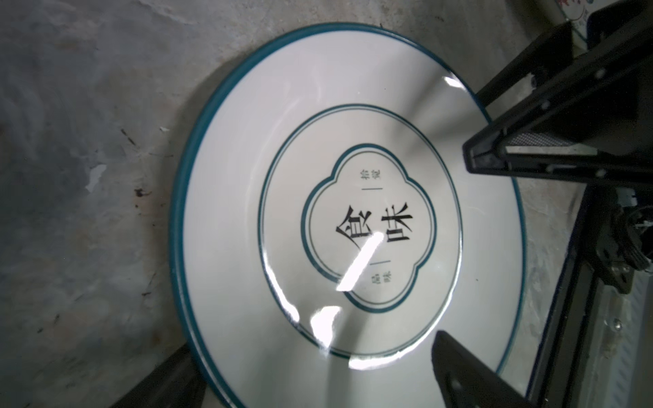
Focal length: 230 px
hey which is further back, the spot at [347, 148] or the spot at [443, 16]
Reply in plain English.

The spot at [443, 16] is further away.

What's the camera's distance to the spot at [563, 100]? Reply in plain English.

The camera is 92 millimeters from the spot at [563, 100].

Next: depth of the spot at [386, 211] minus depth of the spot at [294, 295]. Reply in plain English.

25 millimeters farther.

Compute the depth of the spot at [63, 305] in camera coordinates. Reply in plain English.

The spot at [63, 305] sits about 86 millimeters away.

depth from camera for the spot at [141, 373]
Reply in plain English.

Looks like 92 millimeters.

